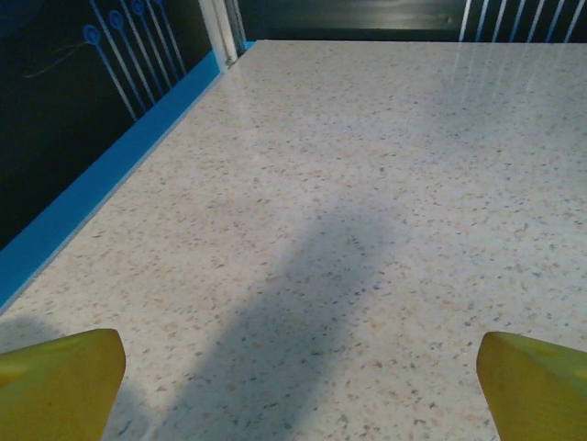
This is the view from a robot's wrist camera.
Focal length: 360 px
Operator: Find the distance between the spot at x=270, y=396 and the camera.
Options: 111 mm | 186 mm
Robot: 186 mm
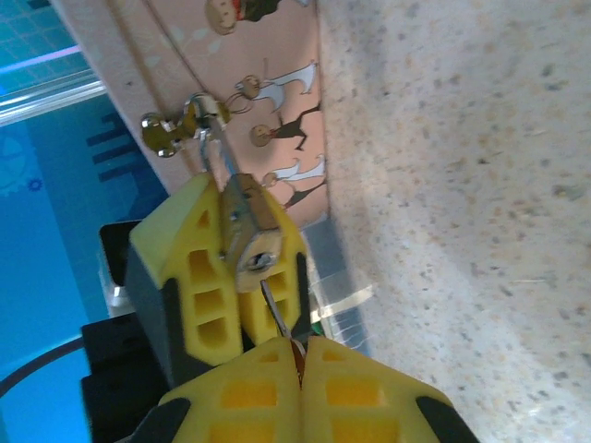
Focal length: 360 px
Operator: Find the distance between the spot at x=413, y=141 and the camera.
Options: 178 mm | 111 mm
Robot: 111 mm
